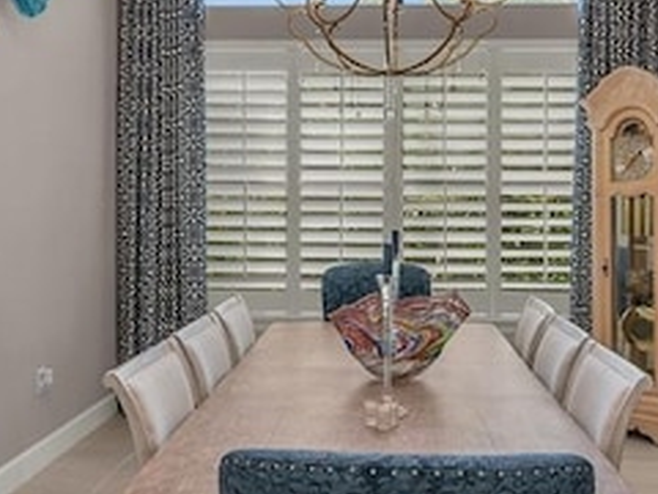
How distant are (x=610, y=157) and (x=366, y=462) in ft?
13.1

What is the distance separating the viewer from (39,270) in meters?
4.35

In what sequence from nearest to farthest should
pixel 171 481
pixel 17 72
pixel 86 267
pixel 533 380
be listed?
pixel 171 481 → pixel 533 380 → pixel 17 72 → pixel 86 267

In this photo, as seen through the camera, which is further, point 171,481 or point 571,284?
point 571,284

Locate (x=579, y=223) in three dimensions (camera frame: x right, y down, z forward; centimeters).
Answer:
(150, -14, 512)

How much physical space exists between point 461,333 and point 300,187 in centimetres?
224

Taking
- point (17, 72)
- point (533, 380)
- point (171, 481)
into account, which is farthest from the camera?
point (17, 72)

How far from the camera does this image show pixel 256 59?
548cm

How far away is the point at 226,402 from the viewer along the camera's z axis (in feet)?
8.05

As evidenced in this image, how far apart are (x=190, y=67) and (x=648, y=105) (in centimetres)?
267

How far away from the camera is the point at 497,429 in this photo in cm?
212

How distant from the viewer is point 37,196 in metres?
4.29

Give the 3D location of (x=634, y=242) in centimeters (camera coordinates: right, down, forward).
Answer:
(170, -3, 476)

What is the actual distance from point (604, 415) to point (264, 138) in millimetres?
3662

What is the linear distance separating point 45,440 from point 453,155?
281 centimetres

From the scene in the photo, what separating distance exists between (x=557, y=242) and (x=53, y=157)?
297 centimetres

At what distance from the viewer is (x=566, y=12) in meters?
5.32

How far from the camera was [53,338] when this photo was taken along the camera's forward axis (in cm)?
452

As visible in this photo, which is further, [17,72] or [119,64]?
[119,64]

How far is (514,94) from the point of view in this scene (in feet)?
17.5

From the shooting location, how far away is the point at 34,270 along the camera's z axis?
4.28 m

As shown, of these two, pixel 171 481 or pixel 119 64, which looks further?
pixel 119 64

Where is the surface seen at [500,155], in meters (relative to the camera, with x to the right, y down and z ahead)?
(1.07, -0.58, 5.37)
